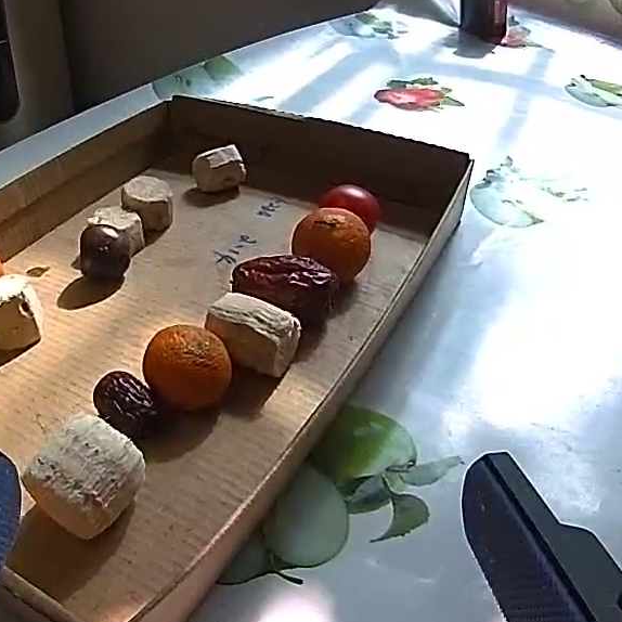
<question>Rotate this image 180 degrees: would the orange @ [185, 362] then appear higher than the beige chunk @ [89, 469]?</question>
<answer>no</answer>
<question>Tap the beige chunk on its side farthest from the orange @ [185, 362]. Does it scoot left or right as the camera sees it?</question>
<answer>right</answer>
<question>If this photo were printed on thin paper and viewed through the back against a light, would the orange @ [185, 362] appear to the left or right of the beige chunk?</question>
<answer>left</answer>
